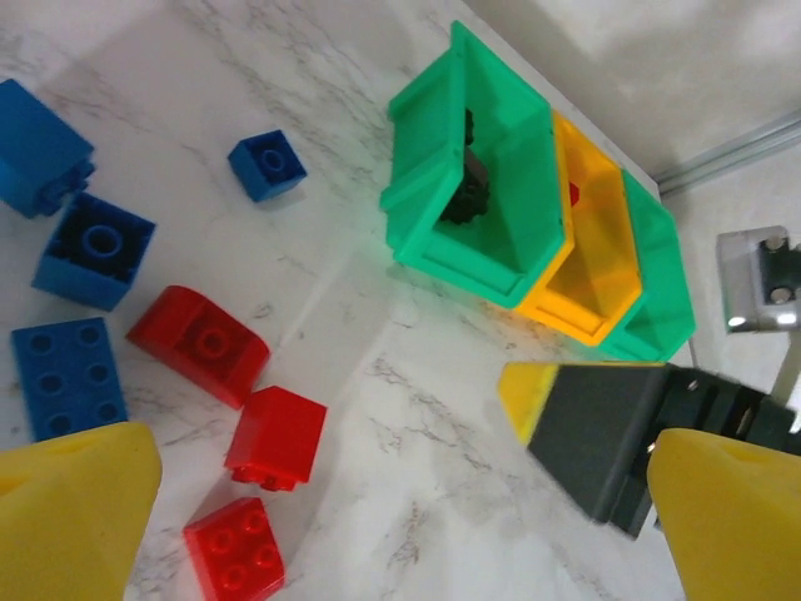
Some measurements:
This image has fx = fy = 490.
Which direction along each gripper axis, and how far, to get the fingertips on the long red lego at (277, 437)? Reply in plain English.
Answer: Shift 5.9 cm to the left, 9.5 cm down and 9.6 cm forward.
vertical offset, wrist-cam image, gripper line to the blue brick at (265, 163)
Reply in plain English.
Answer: Should be 0.2 cm up.
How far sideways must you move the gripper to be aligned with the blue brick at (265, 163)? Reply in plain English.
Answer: Approximately 8.1 cm to the left.
